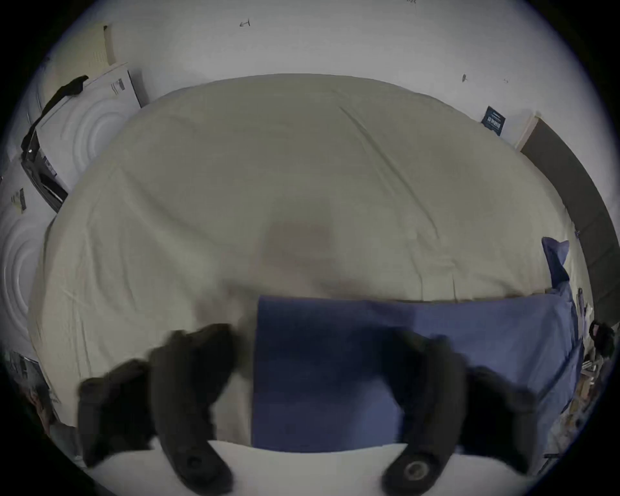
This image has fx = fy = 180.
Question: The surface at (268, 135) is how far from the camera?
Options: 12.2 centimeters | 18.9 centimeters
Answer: 18.9 centimeters

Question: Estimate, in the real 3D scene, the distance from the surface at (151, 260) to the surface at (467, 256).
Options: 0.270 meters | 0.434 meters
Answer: 0.270 meters

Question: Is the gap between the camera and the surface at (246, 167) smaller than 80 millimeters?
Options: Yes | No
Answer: No

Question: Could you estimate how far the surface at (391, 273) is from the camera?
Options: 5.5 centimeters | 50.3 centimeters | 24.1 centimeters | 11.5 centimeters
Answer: 11.5 centimeters

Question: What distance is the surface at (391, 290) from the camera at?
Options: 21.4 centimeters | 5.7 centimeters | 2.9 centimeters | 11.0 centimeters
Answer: 11.0 centimeters

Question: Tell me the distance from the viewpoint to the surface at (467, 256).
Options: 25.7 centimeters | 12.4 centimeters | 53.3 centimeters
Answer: 12.4 centimeters

